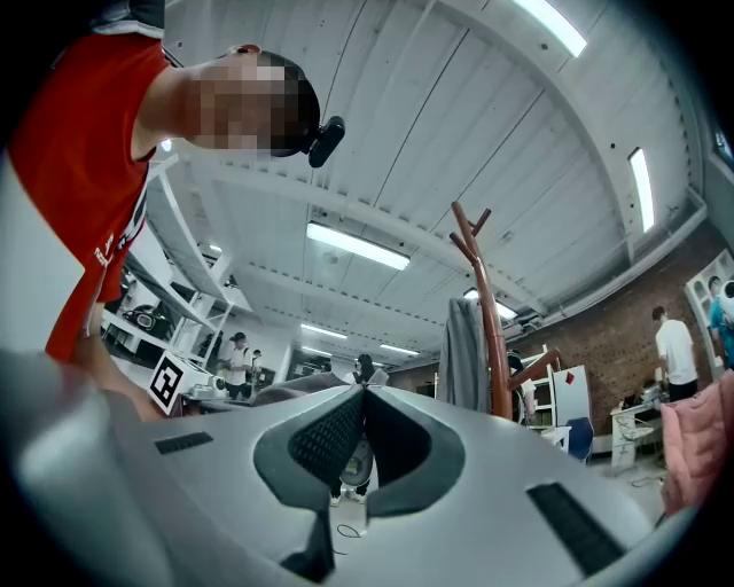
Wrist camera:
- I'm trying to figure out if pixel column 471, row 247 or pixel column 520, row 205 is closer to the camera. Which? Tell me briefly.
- Pixel column 471, row 247 is in front.
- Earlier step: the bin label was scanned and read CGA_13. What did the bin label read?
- CGA_13
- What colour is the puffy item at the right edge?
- The puffy item at the right edge is pink.
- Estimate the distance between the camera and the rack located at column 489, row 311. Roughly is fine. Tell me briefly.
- Looks like 30 cm.
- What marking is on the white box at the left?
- It has a square black-and-white fiducial-style marker on it.
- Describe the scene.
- A fisheye view from a gripper shows a large indoor workspace with a white ceiling and long bright lights. A person with a device strapped to the head leans in at the left, and a wooden coat stand with grey fabric beside it rises near the middle. Several other people are in the background, with shelves on the left and a brick wall on the right.
